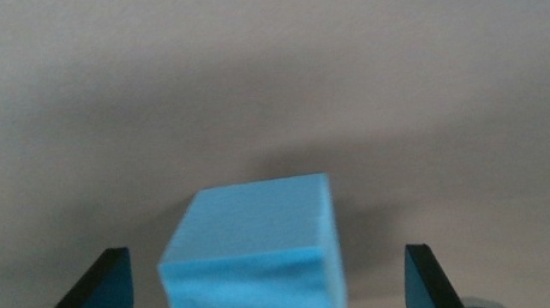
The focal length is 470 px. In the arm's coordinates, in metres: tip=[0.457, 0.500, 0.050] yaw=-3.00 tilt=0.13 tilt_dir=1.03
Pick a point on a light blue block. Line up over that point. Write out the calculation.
Light blue block: pixel (250, 269)
Going straight down, the gripper lands at: (269, 254)
Error right in the image: about -0.003 m
Error up in the image: about 0.007 m (measured in the arm's xy plane; from this camera angle, the point appears below the landing spot)
Image right, in the arm's axes = (cos(yaw), sin(yaw)) = (cos(-3.00), sin(-3.00)) = (-0.990, -0.141)
Image up, in the arm's axes = (-sin(yaw), cos(yaw)) = (0.141, -0.990)
Move = error right * image right + error up * image up = -0.003 * (-0.990, -0.141) + 0.007 * (0.141, -0.990) = (0.004, -0.007) m
Target = tip + move = (0.457, 0.500) + (0.004, -0.007) = (0.461, 0.493) m
Distance to move = sqrt(0.004^2 + (-0.007)^2) = 0.008 m
Lined up already (within 0.02 m)? 0.008 < 0.02, so yes
